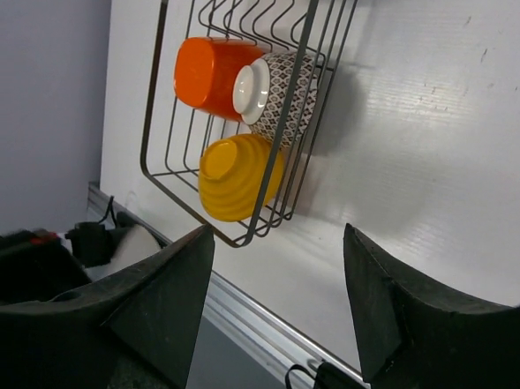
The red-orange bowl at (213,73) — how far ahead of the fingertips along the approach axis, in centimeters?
About 28.9 cm.

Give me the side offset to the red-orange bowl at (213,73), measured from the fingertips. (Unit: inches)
3.5 in to the left to line up with the red-orange bowl at (213,73).

